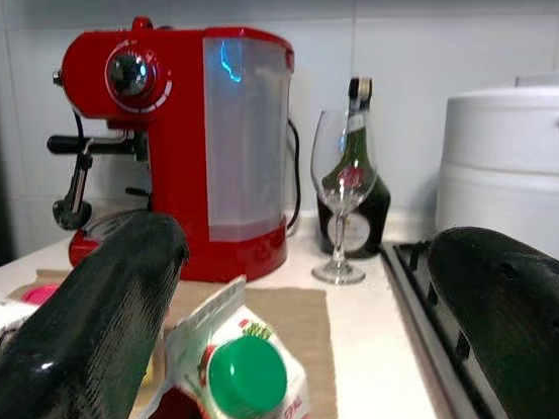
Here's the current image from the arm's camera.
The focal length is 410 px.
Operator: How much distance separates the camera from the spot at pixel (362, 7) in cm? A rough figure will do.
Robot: 58cm.
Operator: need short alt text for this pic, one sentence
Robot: A robot gripper's view of a kitchen counter with a red espresso machine, a wine glass, a dark bottle and a carton.
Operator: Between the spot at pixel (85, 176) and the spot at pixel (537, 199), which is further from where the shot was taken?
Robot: The spot at pixel (85, 176).
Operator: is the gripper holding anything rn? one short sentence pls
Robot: No, the dark fingers are spread apart and don't appear to be holding anything.
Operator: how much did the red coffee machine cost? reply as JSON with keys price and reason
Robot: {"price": null, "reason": "can't tell the price from a photo"}
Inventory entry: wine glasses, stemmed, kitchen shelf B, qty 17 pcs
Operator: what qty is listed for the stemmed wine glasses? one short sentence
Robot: The entry lists 17 pcs of stemmed wine glasses.
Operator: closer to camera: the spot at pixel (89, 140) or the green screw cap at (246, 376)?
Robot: The green screw cap at (246, 376).
